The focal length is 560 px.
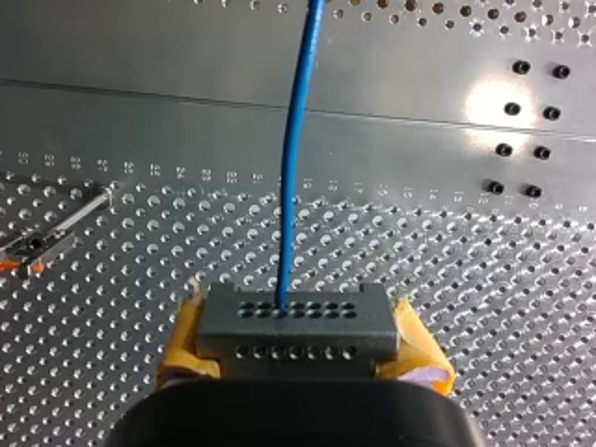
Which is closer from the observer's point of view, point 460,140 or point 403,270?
point 460,140

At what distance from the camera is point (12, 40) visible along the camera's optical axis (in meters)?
0.41

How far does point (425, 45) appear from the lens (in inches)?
16.35

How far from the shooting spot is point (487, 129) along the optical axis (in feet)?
1.42

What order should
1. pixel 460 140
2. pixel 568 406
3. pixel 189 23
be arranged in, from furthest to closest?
1. pixel 568 406
2. pixel 460 140
3. pixel 189 23

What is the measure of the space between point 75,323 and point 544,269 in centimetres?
39.4

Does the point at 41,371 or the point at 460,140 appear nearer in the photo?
the point at 460,140

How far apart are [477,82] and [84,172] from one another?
1.004 ft

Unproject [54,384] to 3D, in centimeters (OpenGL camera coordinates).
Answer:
(-21.2, -14.1, -48.5)

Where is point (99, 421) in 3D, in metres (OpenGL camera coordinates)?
(-0.178, -0.178, -0.497)

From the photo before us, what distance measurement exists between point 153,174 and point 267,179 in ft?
0.29

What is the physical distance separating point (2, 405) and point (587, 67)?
55.3cm

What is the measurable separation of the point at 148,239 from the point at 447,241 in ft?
0.80

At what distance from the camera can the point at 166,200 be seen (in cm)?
44.3

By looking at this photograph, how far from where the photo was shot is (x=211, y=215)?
44.7 centimetres

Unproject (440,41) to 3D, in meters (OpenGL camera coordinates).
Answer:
(0.103, 0.132, -0.415)

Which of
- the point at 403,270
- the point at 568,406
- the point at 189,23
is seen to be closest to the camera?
the point at 189,23

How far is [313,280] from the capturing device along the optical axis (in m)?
0.47

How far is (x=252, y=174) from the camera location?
43.9 cm

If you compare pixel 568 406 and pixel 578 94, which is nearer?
pixel 578 94

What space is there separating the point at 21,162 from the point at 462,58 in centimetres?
34.2

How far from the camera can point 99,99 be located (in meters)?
0.42

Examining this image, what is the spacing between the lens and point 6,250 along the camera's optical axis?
0.988ft
